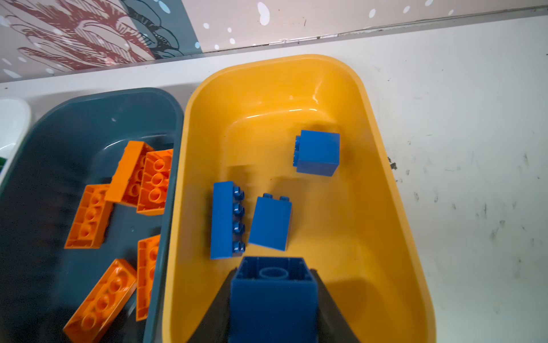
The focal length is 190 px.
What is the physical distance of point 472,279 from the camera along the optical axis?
0.165 m

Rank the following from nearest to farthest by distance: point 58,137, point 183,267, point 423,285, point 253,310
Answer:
point 253,310 → point 423,285 → point 183,267 → point 58,137

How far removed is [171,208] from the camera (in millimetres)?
148

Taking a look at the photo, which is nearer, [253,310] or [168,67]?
[253,310]

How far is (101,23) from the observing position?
29.3 centimetres

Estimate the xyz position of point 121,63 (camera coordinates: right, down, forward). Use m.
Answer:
(-0.274, -0.178, 0.346)

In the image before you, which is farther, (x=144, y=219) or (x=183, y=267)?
(x=144, y=219)

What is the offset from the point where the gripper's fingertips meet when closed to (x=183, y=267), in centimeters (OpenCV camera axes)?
(-6.5, 1.7, 4.5)

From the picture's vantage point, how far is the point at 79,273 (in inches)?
7.79

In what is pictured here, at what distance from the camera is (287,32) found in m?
0.309

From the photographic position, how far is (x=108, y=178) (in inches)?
9.23

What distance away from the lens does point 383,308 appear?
14.8 cm

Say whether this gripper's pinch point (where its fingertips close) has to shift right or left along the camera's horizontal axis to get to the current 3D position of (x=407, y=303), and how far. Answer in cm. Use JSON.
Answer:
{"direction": "right", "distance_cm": 8.8}

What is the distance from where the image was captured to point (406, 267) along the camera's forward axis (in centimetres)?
12.4

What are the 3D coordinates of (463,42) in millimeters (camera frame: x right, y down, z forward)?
(254, -157, 256)

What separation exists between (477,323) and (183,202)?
0.253 meters

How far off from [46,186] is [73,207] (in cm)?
3.3

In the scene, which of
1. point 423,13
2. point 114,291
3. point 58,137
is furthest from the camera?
point 423,13

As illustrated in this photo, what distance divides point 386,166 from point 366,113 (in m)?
0.044

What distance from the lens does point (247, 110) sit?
23.1 cm

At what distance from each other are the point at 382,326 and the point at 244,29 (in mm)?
376

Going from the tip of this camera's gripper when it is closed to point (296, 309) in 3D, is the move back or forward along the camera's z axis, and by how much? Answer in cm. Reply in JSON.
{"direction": "back", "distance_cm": 2.6}

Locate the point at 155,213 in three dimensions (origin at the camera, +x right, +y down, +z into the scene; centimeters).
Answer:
(-12.1, 4.4, 19.9)

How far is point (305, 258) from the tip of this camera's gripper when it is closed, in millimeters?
97

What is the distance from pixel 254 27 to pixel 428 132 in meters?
0.279

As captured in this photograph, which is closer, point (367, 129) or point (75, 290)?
point (367, 129)

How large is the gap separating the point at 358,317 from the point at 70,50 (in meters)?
0.541
